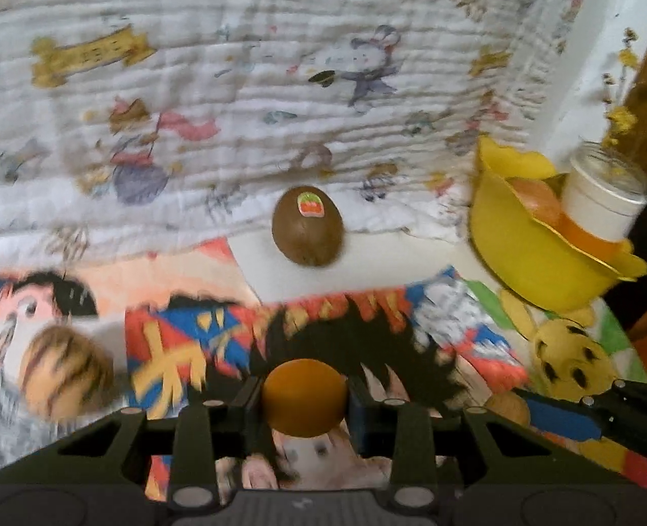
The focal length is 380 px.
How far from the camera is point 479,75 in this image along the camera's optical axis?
11.24 inches

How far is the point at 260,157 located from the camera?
0.27 m

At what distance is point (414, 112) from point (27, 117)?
0.28 metres

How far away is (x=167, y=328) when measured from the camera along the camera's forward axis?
0.22 metres

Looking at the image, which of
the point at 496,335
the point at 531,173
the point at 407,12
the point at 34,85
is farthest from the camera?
the point at 531,173

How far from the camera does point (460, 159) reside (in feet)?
1.23

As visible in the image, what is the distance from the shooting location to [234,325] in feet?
0.79

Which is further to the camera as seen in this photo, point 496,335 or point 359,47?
point 496,335

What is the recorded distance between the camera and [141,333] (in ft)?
0.68

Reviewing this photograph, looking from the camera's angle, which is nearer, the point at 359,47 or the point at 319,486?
the point at 319,486

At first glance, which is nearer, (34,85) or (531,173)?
(34,85)

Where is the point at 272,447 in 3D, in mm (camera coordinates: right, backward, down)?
(-28, -188, 101)

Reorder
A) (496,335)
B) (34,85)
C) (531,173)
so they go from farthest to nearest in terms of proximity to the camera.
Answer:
(531,173) → (496,335) → (34,85)

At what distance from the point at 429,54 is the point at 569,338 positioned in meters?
0.31

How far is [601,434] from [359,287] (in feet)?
0.68

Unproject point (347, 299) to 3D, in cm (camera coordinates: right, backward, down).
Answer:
(1.8, -27.9, 2.7)

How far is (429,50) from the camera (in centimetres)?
25.0

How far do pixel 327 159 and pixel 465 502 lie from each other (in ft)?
0.91

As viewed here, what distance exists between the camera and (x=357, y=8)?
0.677 ft

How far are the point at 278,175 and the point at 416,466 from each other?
25.1cm

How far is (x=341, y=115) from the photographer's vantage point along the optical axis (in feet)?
0.88

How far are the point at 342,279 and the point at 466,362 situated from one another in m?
0.12

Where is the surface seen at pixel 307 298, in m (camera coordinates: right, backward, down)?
(-0.011, -0.271, 0.025)
